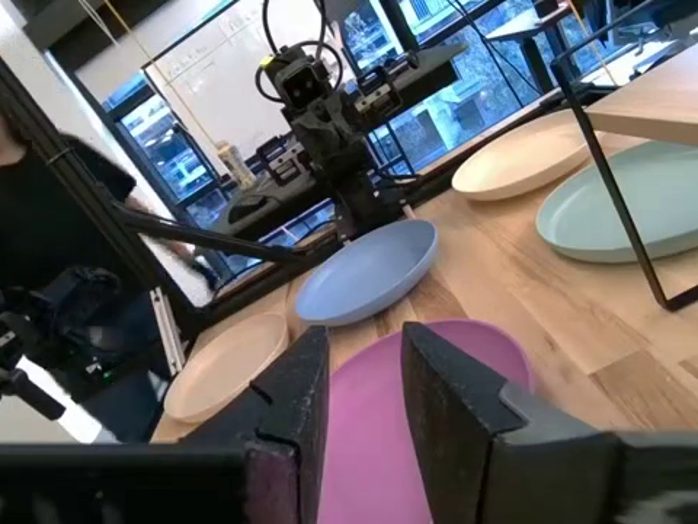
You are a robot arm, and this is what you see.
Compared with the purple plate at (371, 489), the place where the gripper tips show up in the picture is higher.
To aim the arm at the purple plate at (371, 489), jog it 0.9 inches right and 7.9 inches down.
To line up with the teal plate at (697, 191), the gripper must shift right.
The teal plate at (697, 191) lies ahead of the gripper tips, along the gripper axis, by 11.5 inches.
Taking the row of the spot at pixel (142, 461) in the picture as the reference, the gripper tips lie above it.
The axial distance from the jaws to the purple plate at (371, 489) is 5.9 inches.
